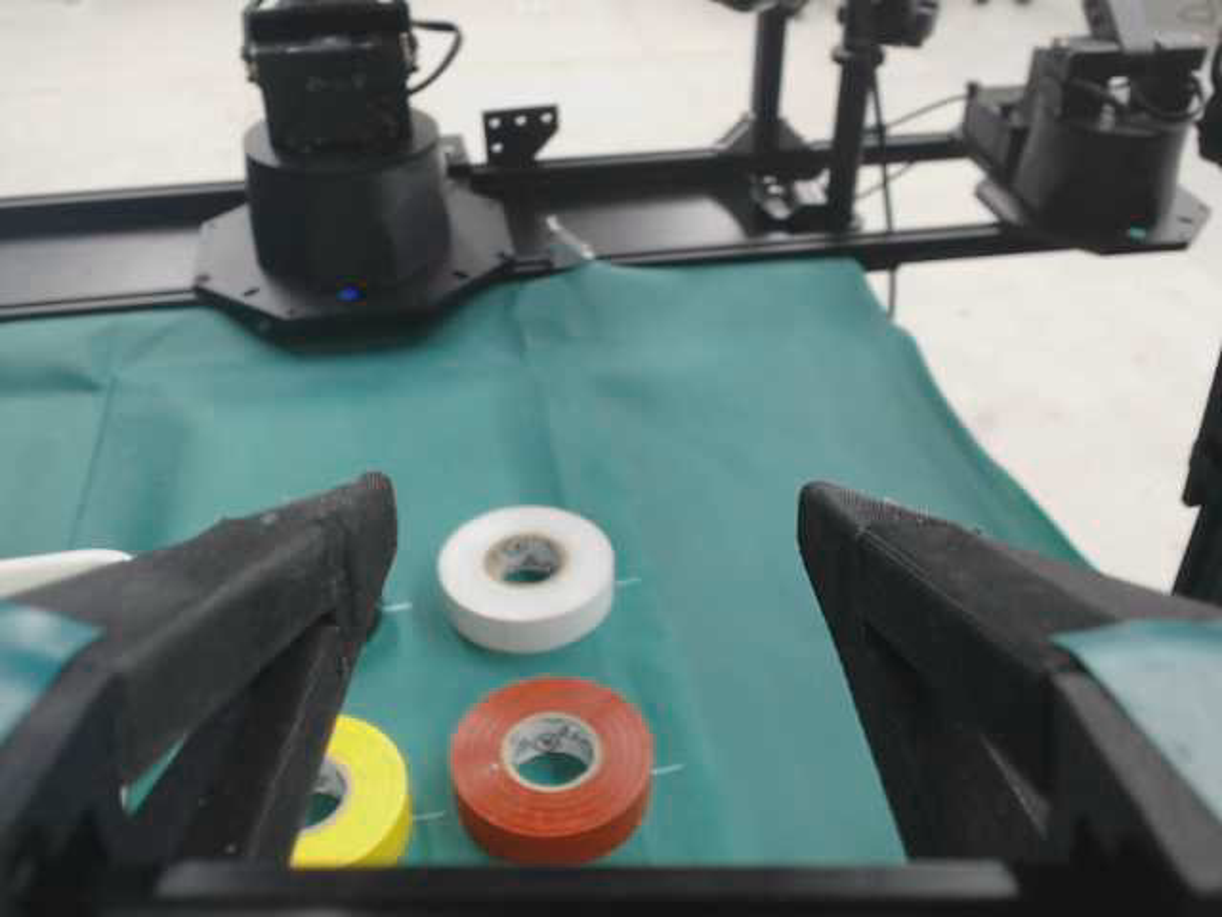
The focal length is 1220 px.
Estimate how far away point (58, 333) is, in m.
0.739
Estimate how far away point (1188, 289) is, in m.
2.397
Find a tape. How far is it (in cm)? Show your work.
Pixel: (527, 822)
Edges: (451, 771), (650, 771)
Apparent span = 650 − 451 = 199 px
True span ≈ 7.2 cm
Distance = focal length × true span / apparent span = 1220 × 7.2 / 199 = 44.1 cm
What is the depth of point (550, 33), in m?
3.627
